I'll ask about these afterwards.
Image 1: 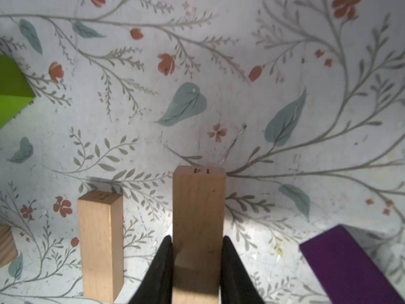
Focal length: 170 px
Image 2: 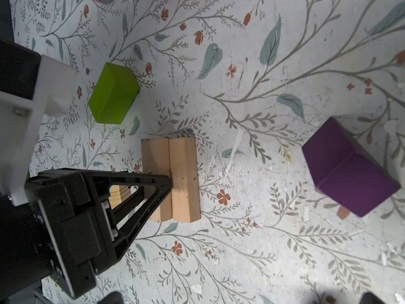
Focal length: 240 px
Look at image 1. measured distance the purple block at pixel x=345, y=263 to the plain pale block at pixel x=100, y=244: 15.0 centimeters
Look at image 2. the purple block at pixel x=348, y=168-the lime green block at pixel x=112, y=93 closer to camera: the purple block
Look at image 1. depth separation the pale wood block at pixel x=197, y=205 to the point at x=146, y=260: 5.0 centimeters
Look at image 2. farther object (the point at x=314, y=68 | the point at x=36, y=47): the point at x=36, y=47
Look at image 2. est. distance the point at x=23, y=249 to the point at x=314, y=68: 21.0 centimeters
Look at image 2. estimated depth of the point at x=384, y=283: 12.4 centimeters
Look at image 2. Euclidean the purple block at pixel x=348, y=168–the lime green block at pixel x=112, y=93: 24.8 centimeters
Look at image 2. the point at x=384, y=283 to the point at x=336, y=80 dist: 12.3 centimeters
